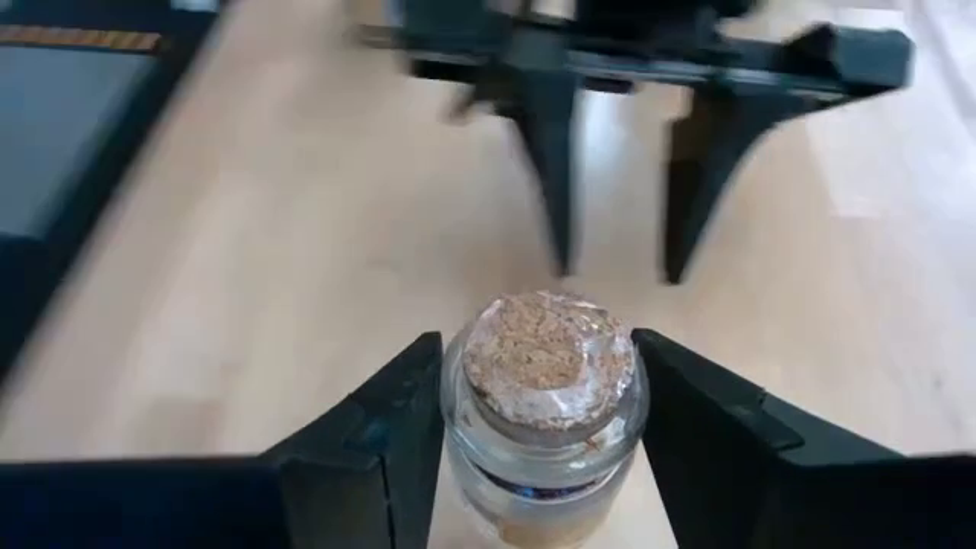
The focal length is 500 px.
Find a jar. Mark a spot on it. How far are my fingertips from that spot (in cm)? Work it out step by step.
Where the fingertips would meet: pixel (535, 360), depth ≈ 10.9 cm
Jar: pixel (543, 380), depth ≈ 8.9 cm
Ahead = object depth - fingertip depth = 8.9 - 10.9 = -2.0 cm
Right of the fingertips ≈ 0.0 cm
Down from the fingertips ≈ 0.0 cm
Distance = √(ahead² + right² + down²) = √((-2.0)² + 0.0² + 0.0²) = 2.0 cm
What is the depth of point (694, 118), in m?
0.192
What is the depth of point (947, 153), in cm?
27.5
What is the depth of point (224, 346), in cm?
21.4
